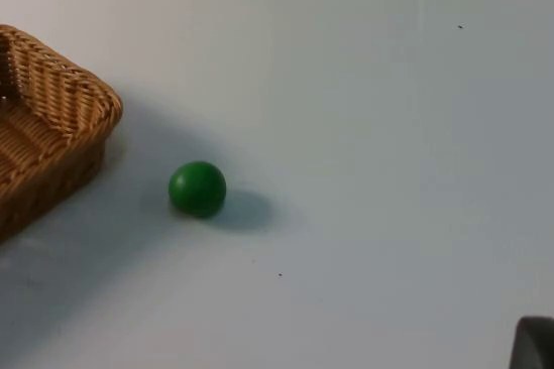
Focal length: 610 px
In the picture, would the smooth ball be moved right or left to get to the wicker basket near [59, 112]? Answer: Left
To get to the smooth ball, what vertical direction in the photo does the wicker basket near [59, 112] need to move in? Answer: Down
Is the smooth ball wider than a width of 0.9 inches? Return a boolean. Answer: True
